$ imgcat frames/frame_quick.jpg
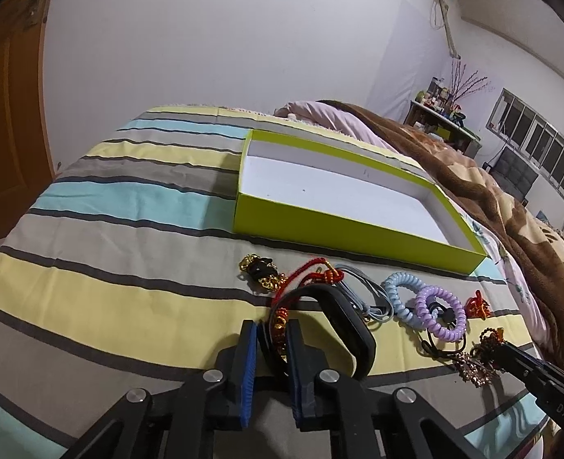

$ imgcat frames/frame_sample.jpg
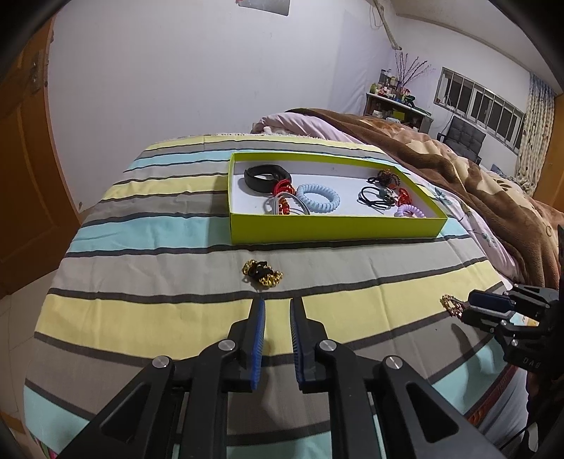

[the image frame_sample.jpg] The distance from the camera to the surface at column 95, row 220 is eight inches.
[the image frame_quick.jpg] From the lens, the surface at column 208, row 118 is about fifteen inches away.
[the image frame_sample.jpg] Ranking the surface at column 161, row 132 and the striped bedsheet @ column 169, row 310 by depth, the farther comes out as the surface at column 161, row 132.
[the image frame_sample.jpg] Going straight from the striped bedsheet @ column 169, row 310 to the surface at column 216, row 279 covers two inches.
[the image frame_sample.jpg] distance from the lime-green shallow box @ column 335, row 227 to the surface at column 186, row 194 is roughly seven inches
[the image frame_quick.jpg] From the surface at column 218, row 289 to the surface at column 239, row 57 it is fifty-two inches.
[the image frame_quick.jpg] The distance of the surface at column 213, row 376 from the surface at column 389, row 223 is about ten inches.
